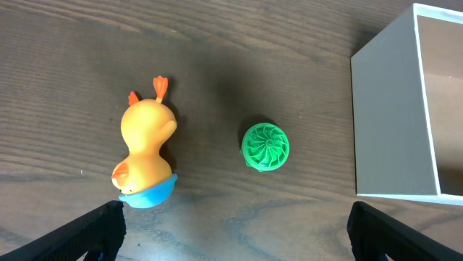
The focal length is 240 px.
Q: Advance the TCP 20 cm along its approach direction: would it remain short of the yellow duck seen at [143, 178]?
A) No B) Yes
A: A)
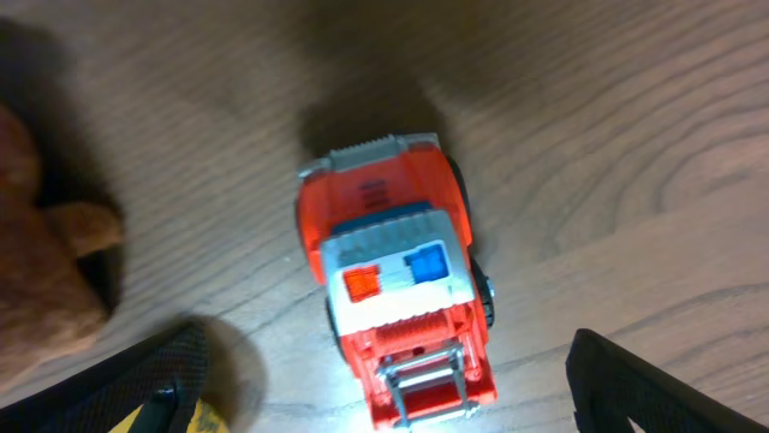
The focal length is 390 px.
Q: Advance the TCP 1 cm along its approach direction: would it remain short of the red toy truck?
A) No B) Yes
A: B)
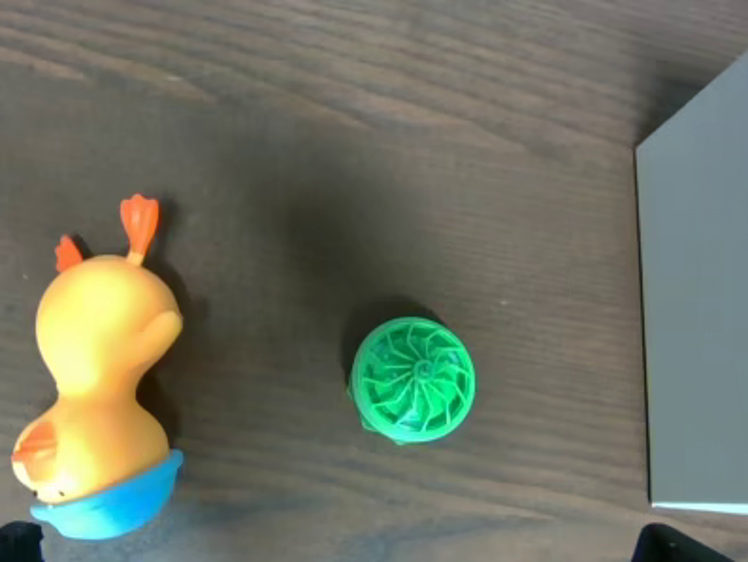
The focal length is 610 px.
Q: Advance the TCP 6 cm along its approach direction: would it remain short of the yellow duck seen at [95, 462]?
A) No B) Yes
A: B)
